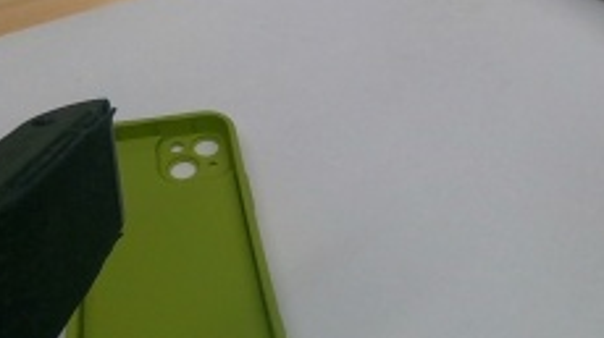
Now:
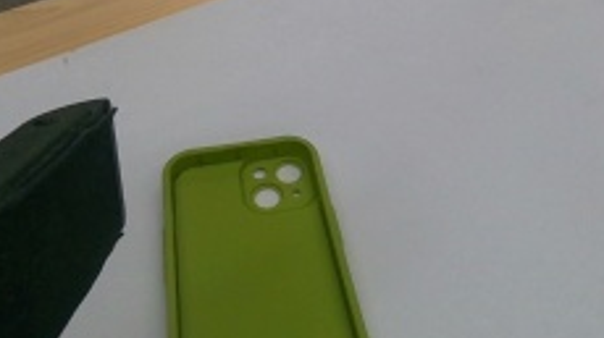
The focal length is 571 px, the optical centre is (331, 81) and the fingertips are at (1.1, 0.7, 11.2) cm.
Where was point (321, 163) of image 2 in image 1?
[238, 137]
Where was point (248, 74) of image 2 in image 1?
[172, 59]
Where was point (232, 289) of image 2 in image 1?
[141, 254]
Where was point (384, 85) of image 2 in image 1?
[307, 70]
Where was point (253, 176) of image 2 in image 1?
[170, 150]
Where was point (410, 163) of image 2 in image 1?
[328, 140]
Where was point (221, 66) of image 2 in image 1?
[146, 52]
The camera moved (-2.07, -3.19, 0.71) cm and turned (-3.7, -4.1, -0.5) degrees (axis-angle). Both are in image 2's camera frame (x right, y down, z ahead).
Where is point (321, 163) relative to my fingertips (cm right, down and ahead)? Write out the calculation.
In image 1: (238, 137)
Lens distortion: small
Without the rotation = (238, 137) rotated by (3.7, 4.1, 0.5) degrees = (280, 99)
Disparity in y = 99 − 163 = -64 px
Pixels from centre = 99 − 81 = 18 px
Depth = (focal length × move down − pixels from centre × move ahead) ÷ disparity = (571 × (-3.19) − 18 × 0.71) ÷ (-64) = (-1821.49 − 12.78) ÷ (-64) = -1834.27 ÷ (-64) = 28.7 cm
Right of the camera = (x − centre x) × depth ÷ focal length = (321 − 331) × 28.7 ÷ 571 = -0.5 cm
Down from the camera = (y − centre y) × depth ÷ focal length = (163 − 81) × 28.7 ÷ 571 = 4.1 cm
Offset = (right, down, depth) − fingertips = (-0.5, 4.1, 28.7) − (1.1, 0.7, 11.2) = (-1.6, 3.4, 17.5) cm
Would closing now pinch that exact spot? no
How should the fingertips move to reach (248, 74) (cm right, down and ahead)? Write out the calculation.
In image 1: (172, 59)
Lens distortion: small
Without the rotation = (172, 59) rotated by (3.7, 4.1, 0.5) degrees = (215, 21)
Disparity in y = 21 − 74 = -53 px
Pixels from centre = 21 − 81 = -60 px
Depth = (focal length × move down − pixels from centre × move ahead) ÷ disparity = (571 × (-3.19) − (-60) × 0.71) ÷ (-53) = (-1821.49 − (-42.6)) ÷ (-53) = -1778.89 ÷ (-53) = 33.6 cm
Right of the camera = (x − centre x) × depth ÷ focal length = (248 − 331) × 33.6 ÷ 571 = -4.9 cm
Down from the camera = (y − centre y) × depth ÷ focal length = (74 − 81) × 33.6 ÷ 571 = -0.4 cm
Offset = (right, down, depth) − fingertips = (-4.9, -0.4, 33.6) − (1.1, 0.7, 11.2) = (-6.0, -1.1, 22.4) cm
Would closing now pinch that exact spot? no
